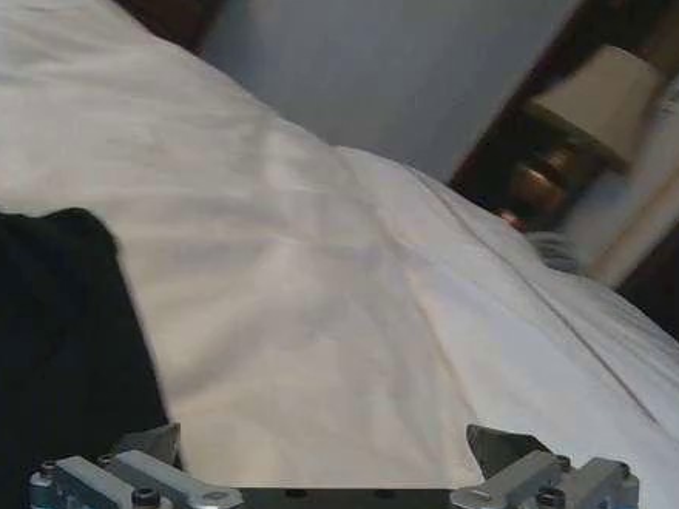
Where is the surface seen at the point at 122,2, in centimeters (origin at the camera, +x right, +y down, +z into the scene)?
(-93.4, -108.5, 261.3)

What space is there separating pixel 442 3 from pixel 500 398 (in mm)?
3064

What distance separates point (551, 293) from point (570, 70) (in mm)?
2801

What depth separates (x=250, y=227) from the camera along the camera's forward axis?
583 millimetres

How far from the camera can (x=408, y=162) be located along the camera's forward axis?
11.596ft

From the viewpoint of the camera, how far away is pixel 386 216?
1000mm

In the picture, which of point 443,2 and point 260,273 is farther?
point 443,2

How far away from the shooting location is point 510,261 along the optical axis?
871 millimetres

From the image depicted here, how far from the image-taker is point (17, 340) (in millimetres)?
262

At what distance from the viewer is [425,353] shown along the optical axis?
0.612m

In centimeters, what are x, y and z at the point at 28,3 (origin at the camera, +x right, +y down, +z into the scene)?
(-41.0, -33.1, 79.1)

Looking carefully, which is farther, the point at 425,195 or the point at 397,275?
the point at 425,195

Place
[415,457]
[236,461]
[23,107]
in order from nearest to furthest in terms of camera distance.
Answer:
1. [236,461]
2. [415,457]
3. [23,107]

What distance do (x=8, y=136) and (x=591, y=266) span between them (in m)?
2.093

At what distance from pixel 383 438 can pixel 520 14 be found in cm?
335.4

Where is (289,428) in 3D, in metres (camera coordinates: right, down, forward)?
(-0.029, 0.102, 0.349)

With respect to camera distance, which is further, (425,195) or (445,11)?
(445,11)

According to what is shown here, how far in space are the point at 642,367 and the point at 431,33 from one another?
294.5 centimetres

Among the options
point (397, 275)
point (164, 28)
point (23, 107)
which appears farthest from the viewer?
point (164, 28)

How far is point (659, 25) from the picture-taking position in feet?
8.380

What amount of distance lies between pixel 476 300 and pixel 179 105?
1.561 feet

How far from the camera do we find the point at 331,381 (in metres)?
0.425

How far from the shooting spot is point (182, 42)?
2.706 metres
